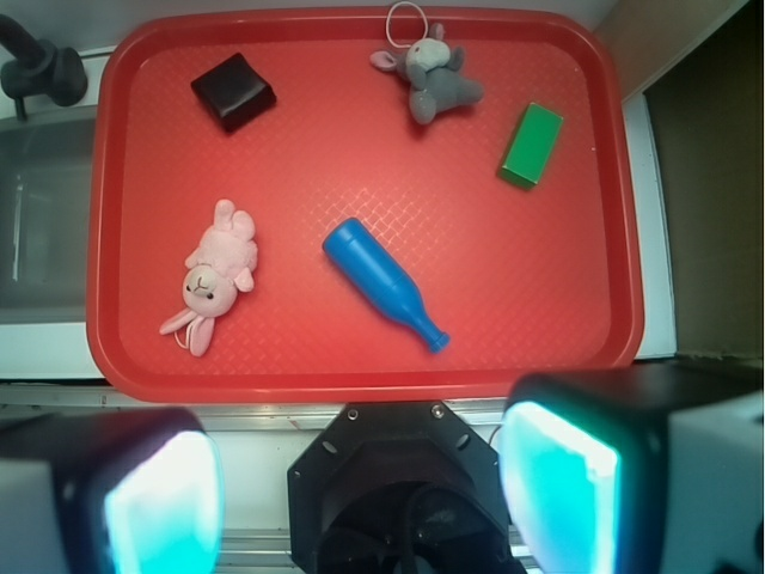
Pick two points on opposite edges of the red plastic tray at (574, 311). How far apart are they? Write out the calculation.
True size ≈ 41.8 cm
Opposite edges: (91, 210), (632, 198)
Size in the image = √((632 − 91)² + (210 − 198)²) = 541 px
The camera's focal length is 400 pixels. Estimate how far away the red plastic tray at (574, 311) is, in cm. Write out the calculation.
Distance from the camera = focal length × true size / size in the image = 400 × 41.8 / 541 = 30.9 cm
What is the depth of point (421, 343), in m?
0.298
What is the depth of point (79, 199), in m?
0.305
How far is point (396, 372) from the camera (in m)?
0.296
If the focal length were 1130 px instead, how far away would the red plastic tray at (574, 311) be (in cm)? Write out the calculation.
Distance from the camera = focal length × true size / size in the image = 1130 × 41.8 / 541 = 87.3 cm
